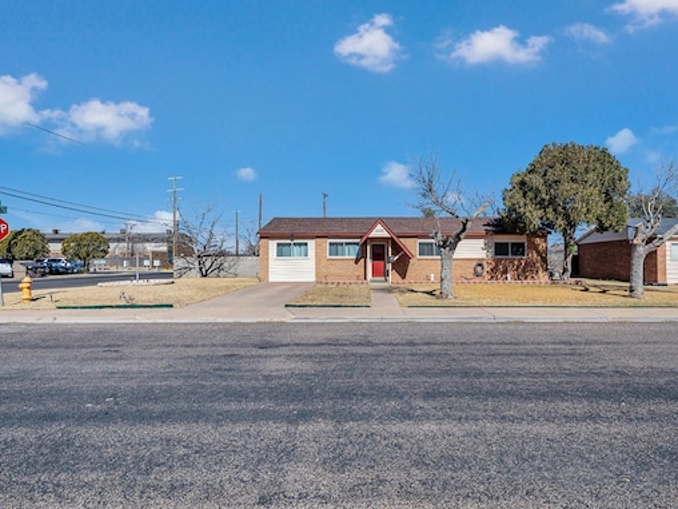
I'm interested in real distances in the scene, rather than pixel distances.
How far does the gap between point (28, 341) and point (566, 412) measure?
9669mm

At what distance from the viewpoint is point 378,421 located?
4457mm

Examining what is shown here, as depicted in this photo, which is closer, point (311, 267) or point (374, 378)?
point (374, 378)

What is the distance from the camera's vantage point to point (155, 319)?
12220 millimetres

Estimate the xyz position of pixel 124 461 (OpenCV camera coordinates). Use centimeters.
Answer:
(-165, 160, 369)

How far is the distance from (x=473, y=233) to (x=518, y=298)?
11.1 metres

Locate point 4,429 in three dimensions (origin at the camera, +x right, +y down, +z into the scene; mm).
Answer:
(-3084, 1620, 4478)

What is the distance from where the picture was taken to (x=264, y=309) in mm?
14069

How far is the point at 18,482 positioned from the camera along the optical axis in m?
3.39

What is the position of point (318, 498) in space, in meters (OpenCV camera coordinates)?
(-0.13, 1.60, 3.05)

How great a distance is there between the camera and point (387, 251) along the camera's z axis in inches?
1044

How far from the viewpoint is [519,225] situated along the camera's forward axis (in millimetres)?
25465

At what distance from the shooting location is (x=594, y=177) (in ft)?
78.3

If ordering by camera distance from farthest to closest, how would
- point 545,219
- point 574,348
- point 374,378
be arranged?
point 545,219
point 574,348
point 374,378

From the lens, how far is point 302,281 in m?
26.9

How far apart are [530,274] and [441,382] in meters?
23.2

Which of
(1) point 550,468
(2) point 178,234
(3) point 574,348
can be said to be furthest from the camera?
(2) point 178,234

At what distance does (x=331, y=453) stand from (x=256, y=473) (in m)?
0.63

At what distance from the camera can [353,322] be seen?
1170cm

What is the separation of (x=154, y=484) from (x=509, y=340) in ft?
23.8

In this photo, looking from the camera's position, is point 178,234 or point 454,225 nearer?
point 454,225

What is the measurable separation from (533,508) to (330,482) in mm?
1342

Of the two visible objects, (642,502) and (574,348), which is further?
(574,348)
